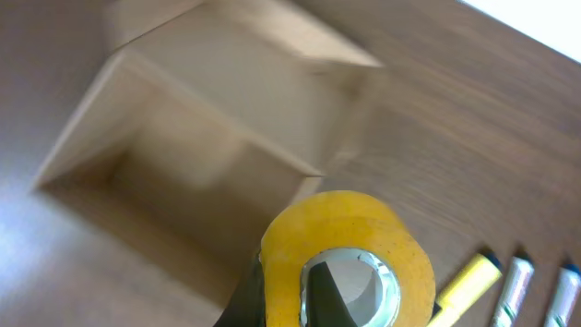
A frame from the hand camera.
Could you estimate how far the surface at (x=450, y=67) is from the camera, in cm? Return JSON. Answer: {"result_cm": 34.7}
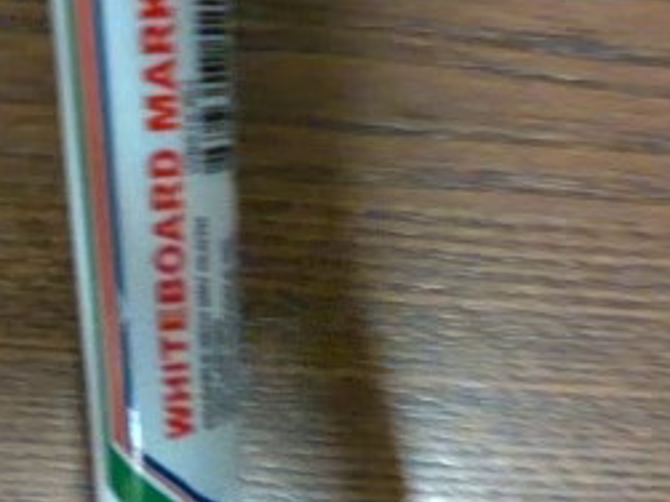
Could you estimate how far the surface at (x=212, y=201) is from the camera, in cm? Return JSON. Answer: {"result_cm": 7.7}
